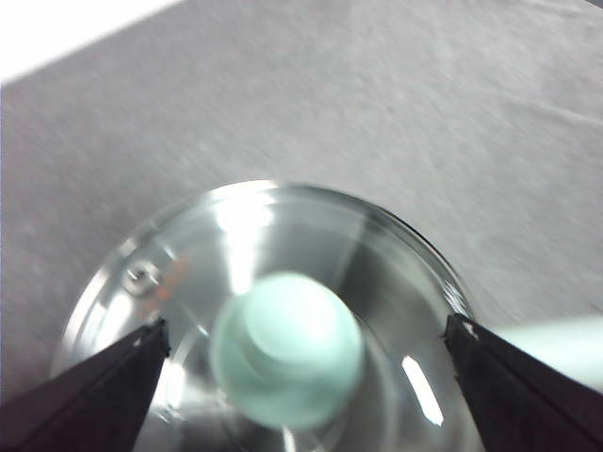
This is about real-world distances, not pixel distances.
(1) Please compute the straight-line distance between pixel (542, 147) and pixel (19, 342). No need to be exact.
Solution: 47 cm
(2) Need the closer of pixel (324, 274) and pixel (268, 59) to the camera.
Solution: Pixel (324, 274)
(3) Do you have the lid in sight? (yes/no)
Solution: Yes
